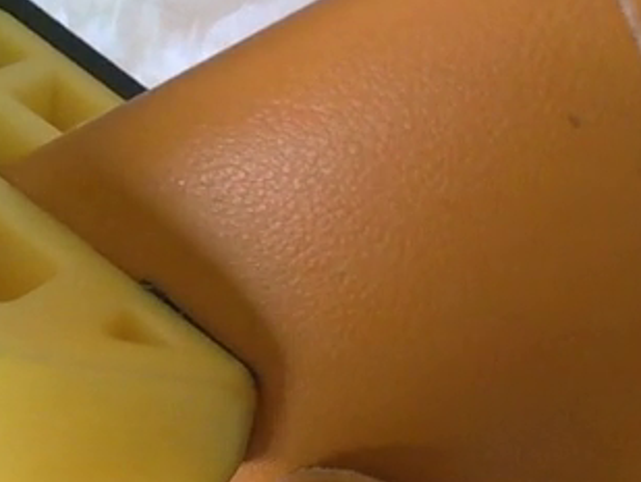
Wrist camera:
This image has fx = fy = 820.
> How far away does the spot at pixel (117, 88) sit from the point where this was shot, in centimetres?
Roughly 11.3 cm from the viewpoint.
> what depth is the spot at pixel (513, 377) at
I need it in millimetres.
About 78 mm.
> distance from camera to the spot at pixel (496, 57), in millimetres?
67 mm from the camera.
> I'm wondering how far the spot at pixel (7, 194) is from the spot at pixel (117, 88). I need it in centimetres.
They're about 3.3 cm apart.
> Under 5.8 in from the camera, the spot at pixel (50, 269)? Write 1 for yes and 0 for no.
1
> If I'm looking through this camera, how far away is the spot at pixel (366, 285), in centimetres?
Roughly 7.9 cm.
